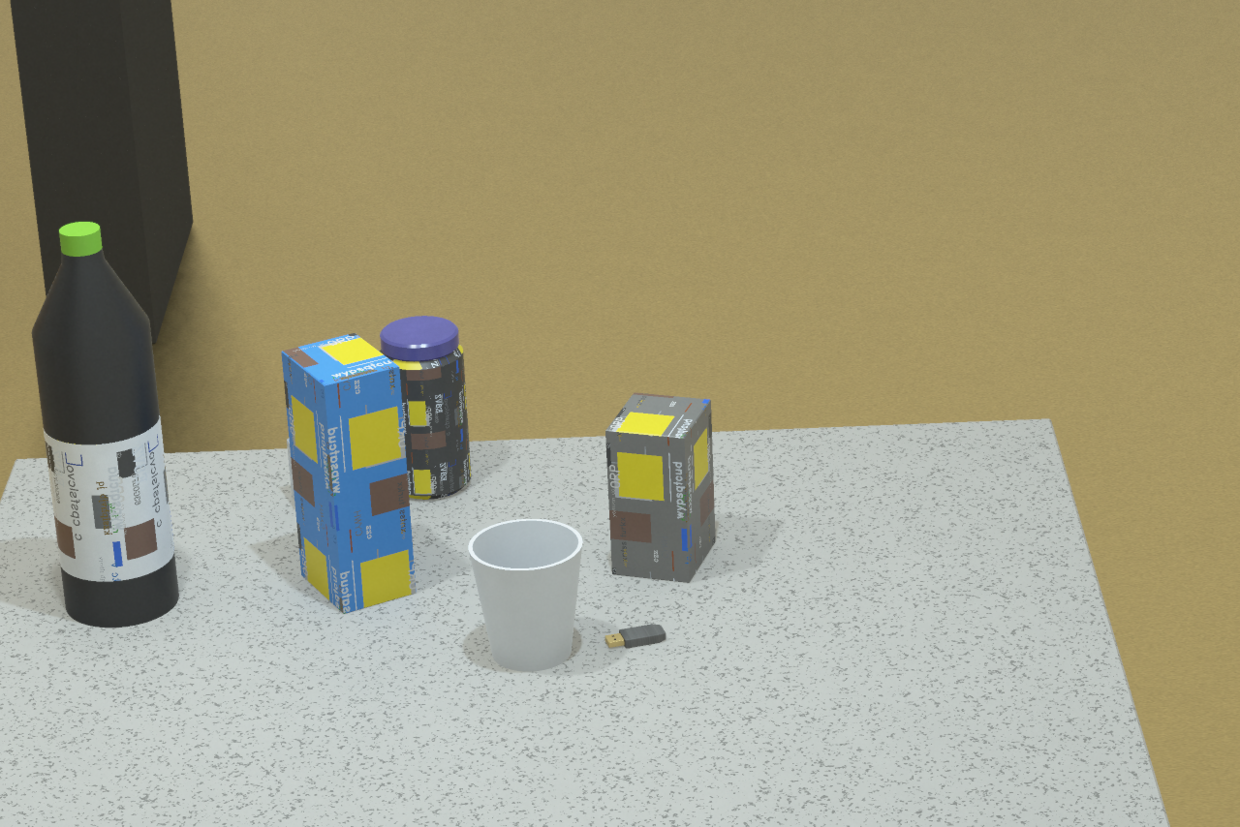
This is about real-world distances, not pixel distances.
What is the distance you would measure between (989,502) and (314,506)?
549mm

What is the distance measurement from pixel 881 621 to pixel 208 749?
0.516m

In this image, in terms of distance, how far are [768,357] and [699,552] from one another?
7.077 feet

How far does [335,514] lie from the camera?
2.536 metres

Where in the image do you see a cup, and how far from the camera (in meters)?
[528, 590], 2.437 meters

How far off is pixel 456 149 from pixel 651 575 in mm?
3067

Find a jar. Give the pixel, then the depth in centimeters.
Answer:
[431, 403], 270.9 centimeters

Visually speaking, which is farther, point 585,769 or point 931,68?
point 931,68

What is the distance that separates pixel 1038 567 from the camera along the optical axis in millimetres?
2595

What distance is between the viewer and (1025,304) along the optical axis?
489.7 centimetres

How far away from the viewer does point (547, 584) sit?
2439mm

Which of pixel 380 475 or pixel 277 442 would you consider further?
pixel 277 442

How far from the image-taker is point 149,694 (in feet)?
8.099

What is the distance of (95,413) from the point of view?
98.13 inches

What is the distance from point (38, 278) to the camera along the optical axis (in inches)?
202.78

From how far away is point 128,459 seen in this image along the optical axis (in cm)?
251.5

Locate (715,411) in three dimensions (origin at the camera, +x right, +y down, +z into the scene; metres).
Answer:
(0.131, -0.003, 4.600)

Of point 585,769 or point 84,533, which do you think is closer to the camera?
point 585,769

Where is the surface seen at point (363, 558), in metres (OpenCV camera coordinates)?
(-0.196, 0.111, 2.562)
